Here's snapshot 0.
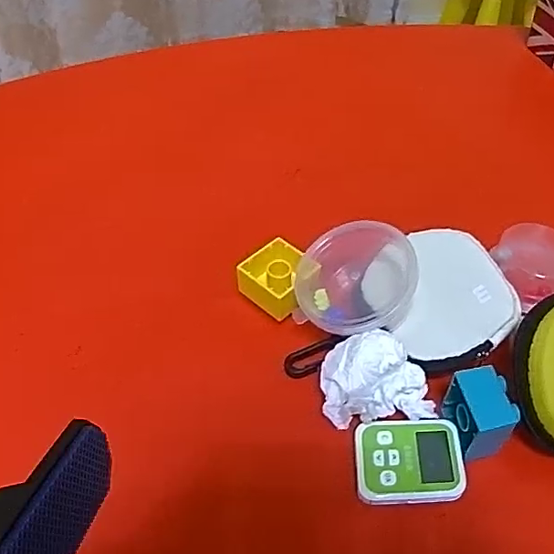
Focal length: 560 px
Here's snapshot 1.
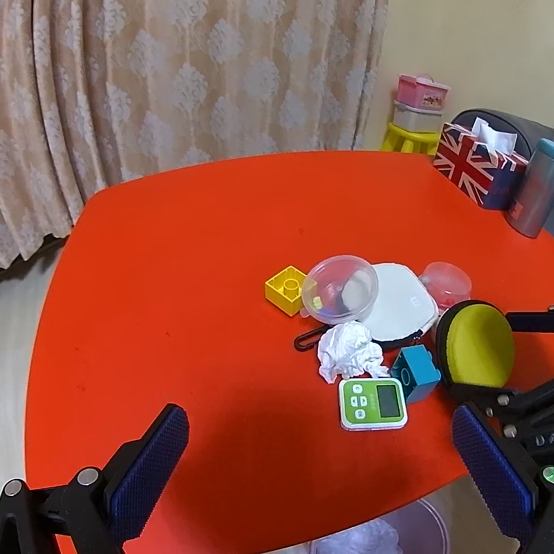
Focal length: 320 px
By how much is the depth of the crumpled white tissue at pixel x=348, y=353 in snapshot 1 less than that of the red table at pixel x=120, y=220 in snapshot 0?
116 millimetres

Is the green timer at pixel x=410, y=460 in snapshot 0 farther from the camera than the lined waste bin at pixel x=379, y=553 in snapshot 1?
no

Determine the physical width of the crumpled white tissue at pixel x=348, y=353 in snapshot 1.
49 millimetres

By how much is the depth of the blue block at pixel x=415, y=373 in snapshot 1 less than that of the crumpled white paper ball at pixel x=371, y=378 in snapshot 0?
33 millimetres

